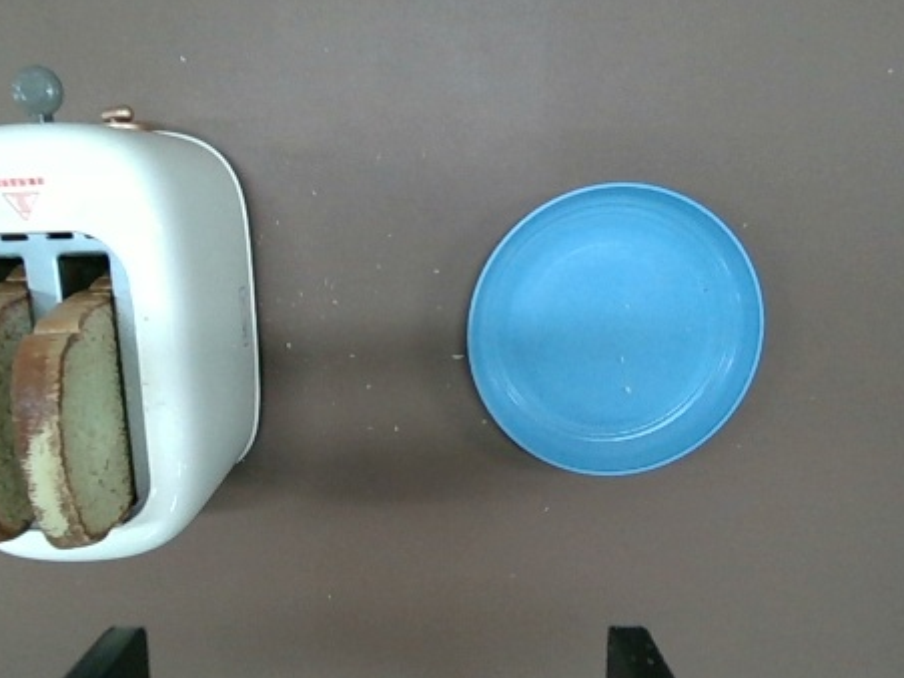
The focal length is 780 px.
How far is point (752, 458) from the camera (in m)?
0.563
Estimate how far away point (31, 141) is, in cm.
36.0
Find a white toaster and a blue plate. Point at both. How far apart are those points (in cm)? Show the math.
White toaster: pixel (73, 201), depth ~ 36.2 cm
Blue plate: pixel (616, 321), depth ~ 53.5 cm
Offset in the image plane ~ 29.9 cm
Depth offset = 53.5 - 36.2 = 17.3 cm
Straight-line distance = sqrt(offset in the image plane**2 + depth offset**2) = sqrt(29.9**2 + 17.3**2) = 34.5 cm
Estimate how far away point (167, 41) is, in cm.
50.0
